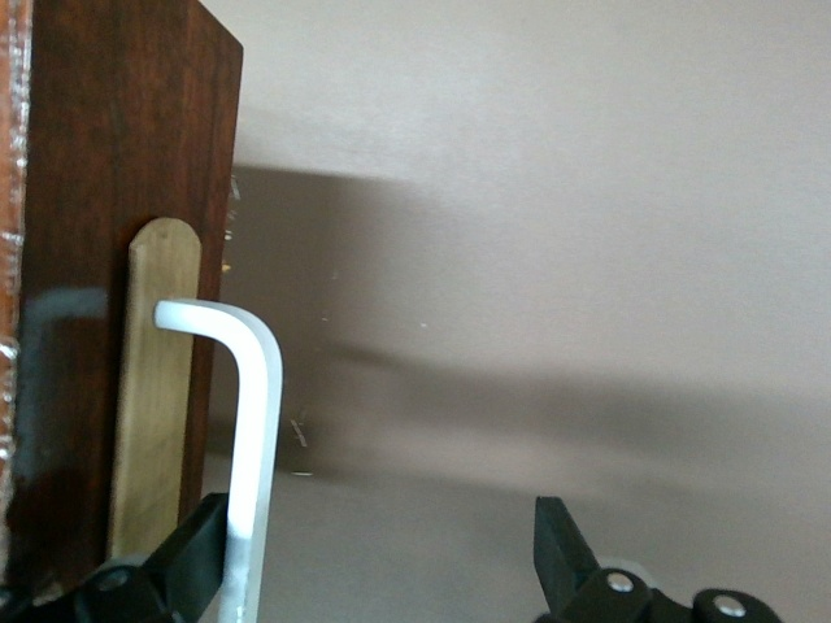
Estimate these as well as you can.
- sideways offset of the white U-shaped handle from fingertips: left: 0.038 m
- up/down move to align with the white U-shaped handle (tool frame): up: 0.063 m
